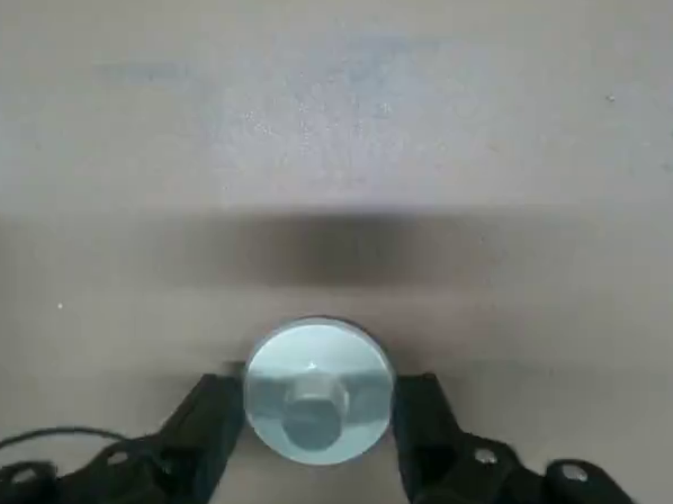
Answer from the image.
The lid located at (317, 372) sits 0.167 meters from the camera.
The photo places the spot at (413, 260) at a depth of 0.171 meters.
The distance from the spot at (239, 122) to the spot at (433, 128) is 0.074 meters.
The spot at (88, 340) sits 0.181 meters from the camera.
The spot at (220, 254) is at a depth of 0.174 meters.
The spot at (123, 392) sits 0.184 meters from the camera.
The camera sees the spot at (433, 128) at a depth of 0.164 meters.
